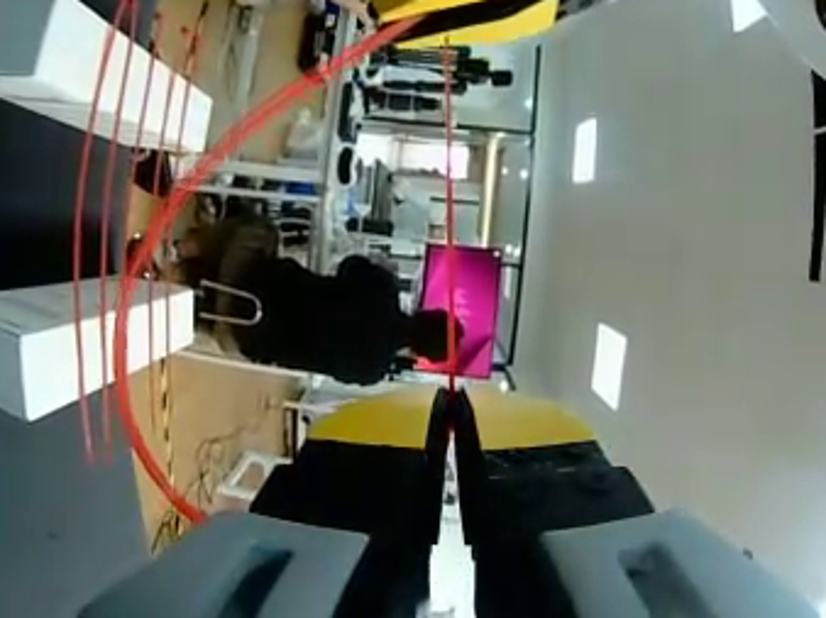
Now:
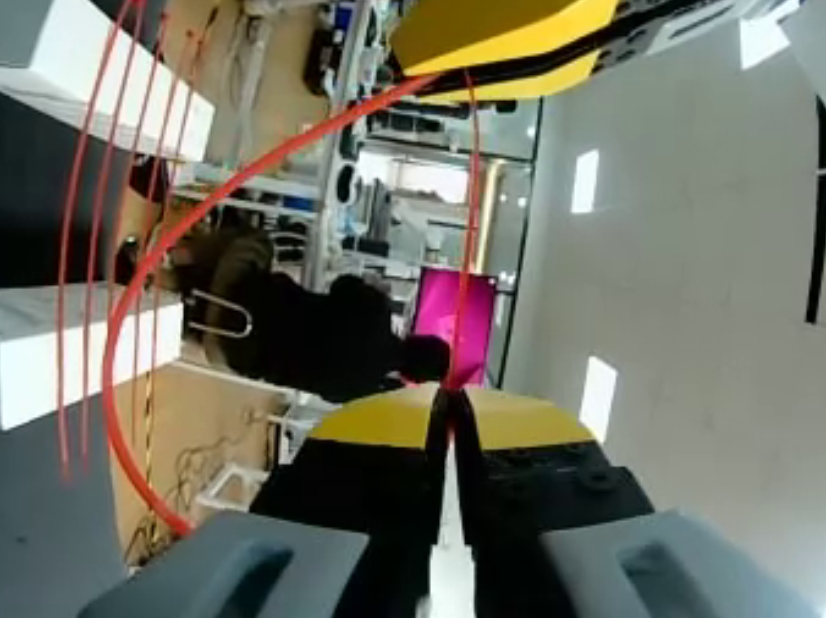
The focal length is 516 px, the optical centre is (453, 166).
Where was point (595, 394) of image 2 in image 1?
[605, 362]
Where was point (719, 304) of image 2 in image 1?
[723, 266]
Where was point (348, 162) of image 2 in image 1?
[347, 144]
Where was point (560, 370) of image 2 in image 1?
[570, 339]
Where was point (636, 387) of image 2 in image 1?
[645, 352]
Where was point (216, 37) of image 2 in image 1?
[209, 29]
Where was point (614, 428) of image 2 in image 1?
[626, 394]
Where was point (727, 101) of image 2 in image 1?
[718, 64]
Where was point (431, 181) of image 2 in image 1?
[432, 159]
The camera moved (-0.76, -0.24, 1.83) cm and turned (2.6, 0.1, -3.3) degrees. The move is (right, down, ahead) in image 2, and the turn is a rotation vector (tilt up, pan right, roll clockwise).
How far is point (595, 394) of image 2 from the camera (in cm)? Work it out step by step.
Match in image 1: (605, 362)
Lens distortion: too large to triangulate
Depth ≈ 361.8 cm
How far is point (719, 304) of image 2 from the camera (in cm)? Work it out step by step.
Match in image 1: (723, 266)
Lens distortion: too large to triangulate
Depth ≈ 230.1 cm
